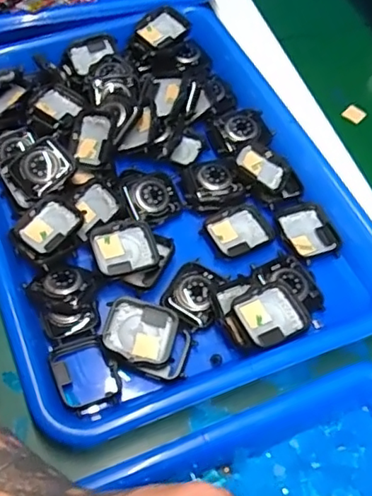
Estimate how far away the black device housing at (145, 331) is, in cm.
33.8
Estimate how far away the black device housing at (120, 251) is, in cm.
36.9
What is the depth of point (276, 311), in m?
0.34
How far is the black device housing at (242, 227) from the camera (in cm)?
38.7
